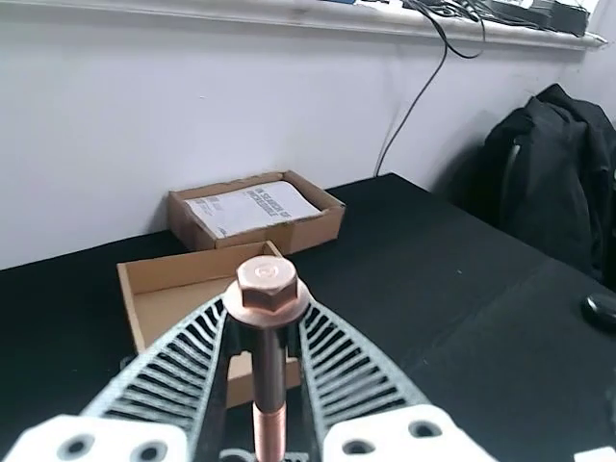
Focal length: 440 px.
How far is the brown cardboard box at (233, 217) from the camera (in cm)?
54.2
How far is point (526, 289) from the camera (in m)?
0.583
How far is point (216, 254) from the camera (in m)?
0.449
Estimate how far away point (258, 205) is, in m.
0.538
